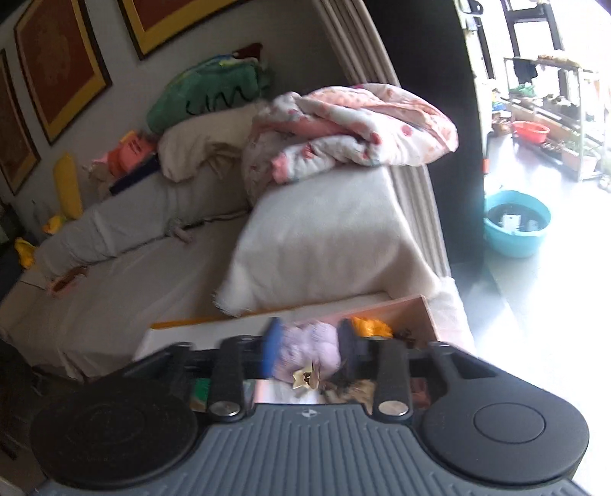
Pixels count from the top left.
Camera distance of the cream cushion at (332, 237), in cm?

Approximately 36.3 cm.

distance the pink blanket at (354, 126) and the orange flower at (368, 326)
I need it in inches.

My estimate is 12.8 in.

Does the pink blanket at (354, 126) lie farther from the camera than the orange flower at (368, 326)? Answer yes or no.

Yes.

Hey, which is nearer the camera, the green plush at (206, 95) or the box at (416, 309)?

The box is nearer the lens.

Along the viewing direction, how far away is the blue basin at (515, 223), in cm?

Estimated at 104.9 cm.

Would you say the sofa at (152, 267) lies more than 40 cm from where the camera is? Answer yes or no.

Yes.

